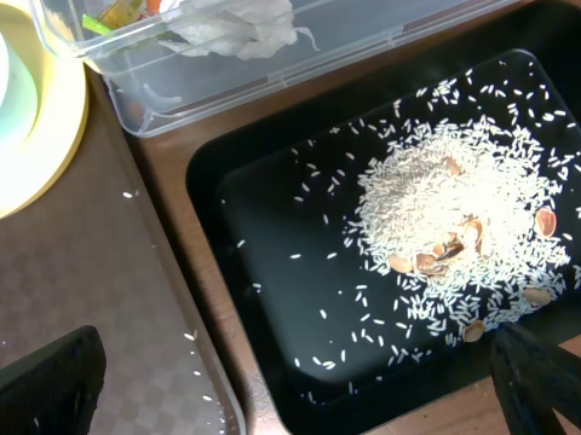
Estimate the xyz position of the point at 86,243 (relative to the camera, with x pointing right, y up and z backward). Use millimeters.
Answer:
(-142, -18, -273)

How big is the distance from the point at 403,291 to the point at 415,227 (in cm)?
4.3

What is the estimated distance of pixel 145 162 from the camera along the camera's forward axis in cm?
28.1

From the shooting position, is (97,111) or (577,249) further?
(97,111)

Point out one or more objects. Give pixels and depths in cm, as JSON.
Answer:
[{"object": "rice", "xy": [452, 207], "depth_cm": 26.0}, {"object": "black tray", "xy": [268, 242], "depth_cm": 26.5}]

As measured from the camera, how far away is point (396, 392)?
23.6 cm

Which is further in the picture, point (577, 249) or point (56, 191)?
point (56, 191)

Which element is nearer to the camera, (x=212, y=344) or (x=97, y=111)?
(x=212, y=344)

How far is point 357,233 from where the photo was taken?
26.1 centimetres

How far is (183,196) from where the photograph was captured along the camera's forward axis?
0.275 metres

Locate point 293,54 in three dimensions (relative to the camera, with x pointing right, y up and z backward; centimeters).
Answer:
(0.2, 11.3, -27.1)

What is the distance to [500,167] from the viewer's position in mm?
263

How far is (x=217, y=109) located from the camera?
0.284 metres

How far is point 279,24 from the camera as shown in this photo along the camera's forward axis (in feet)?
0.756

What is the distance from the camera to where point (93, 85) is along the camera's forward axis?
290 millimetres

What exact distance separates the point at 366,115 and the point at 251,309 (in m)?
0.154

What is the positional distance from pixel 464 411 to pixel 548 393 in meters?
0.207

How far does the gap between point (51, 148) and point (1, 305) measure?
4.51 inches
